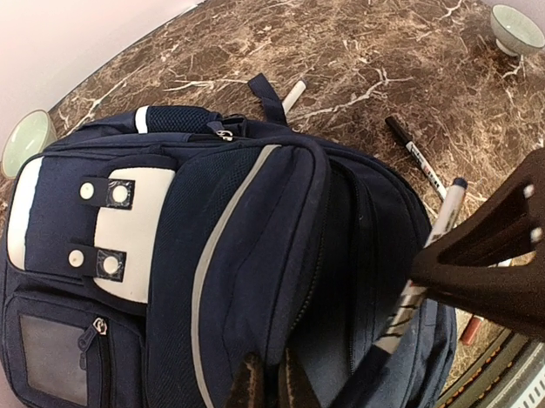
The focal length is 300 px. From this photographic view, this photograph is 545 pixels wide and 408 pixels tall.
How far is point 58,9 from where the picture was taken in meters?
0.336

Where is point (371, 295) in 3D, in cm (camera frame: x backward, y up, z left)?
(-17.4, -5.7, -6.2)

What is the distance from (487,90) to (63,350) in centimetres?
61.8

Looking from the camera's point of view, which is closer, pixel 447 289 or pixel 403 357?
pixel 447 289

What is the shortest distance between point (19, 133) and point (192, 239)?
0.439m

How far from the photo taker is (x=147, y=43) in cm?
45.8

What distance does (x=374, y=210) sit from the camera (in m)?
0.185

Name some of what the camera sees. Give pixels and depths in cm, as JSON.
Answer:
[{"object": "bag", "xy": [229, 247], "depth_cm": 13.6}, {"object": "white marker", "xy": [293, 92], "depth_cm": 37.1}, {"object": "black marker", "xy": [413, 153], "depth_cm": 32.4}]

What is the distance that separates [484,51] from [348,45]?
9.81 inches

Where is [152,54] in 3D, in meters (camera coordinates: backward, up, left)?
(-0.444, 0.260, 0.205)

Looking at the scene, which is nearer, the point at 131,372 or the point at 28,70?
the point at 131,372

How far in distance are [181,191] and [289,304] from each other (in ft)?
0.409

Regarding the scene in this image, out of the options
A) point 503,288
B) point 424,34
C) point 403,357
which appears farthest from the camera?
point 424,34

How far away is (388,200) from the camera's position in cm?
18.8

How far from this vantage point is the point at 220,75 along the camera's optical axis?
40.4cm

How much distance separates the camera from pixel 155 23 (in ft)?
1.589

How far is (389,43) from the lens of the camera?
39.4 centimetres

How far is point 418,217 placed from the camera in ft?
0.620
